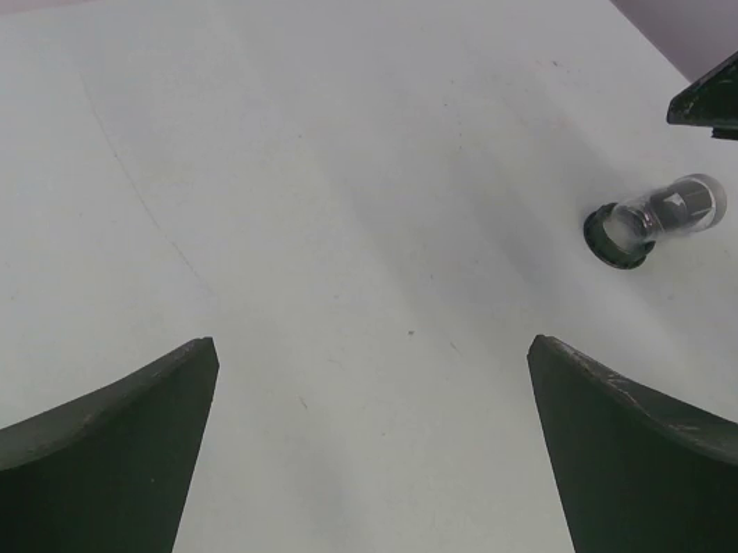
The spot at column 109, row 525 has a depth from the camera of 0.09 m.
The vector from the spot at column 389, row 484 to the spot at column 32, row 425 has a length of 0.32 m.
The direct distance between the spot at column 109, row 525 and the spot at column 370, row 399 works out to 0.32 m.
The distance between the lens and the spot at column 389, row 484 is 0.38 m.
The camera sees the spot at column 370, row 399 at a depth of 0.41 m.
